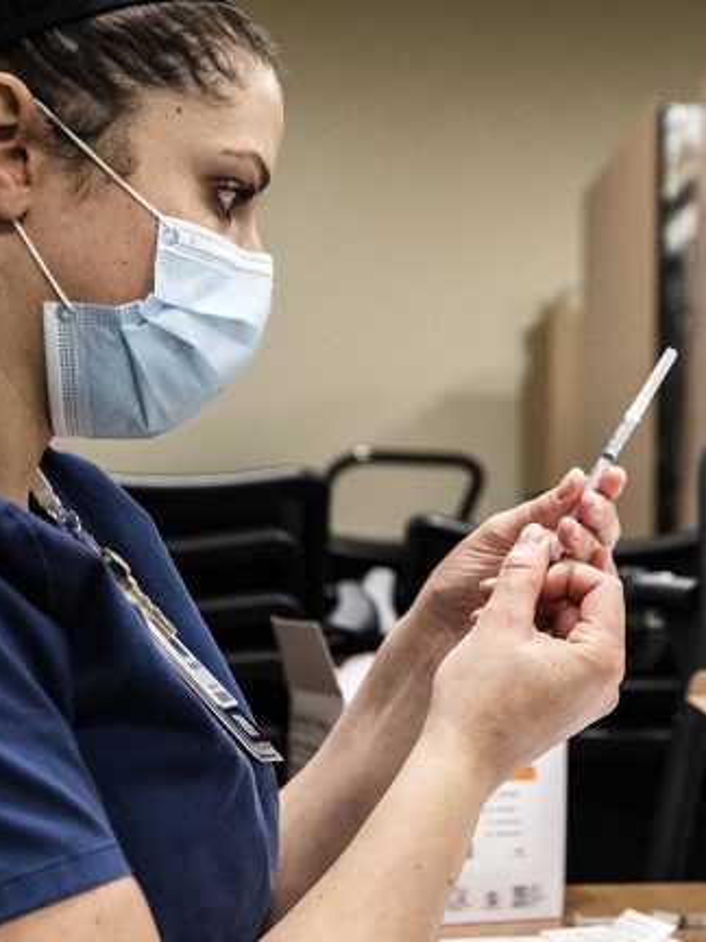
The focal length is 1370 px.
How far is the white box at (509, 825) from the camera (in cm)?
115.9
